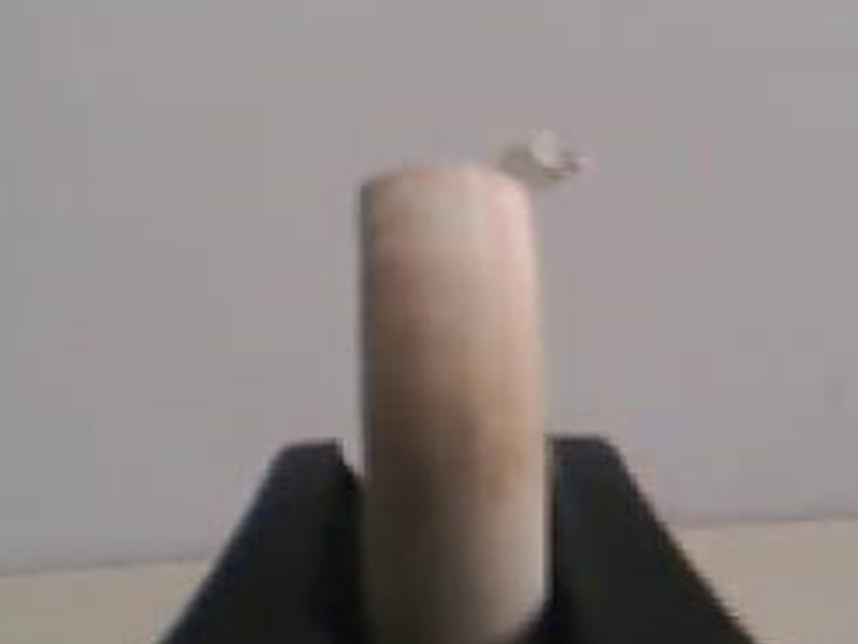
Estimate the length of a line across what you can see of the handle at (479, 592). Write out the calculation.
Physical size ≈ 1.0 cm
Edge pixels: (366, 594), (548, 592)
Size in pixels = sqrt((548 - 366)^2 + (594 - 592)^2) = 182 px
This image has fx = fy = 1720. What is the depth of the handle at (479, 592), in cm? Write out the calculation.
Distance from the camera = focal length * physical size / size in pixels = 1720 * 1.0 / 182 = 9.5 cm
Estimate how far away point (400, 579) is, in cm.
9.4
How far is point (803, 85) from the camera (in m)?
0.488
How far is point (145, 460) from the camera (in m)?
0.530
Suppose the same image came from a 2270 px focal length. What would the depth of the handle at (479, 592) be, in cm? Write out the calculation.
Distance from the camera = focal length * physical size / size in pixels = 2270 * 1.0 / 182 = 12.5 cm
